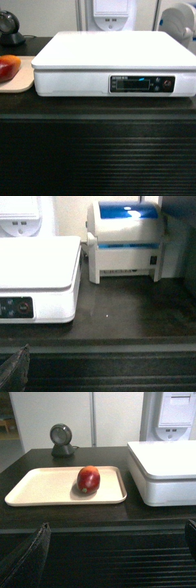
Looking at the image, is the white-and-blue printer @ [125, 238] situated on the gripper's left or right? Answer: Right
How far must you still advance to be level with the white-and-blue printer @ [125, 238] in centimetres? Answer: 40.8 cm
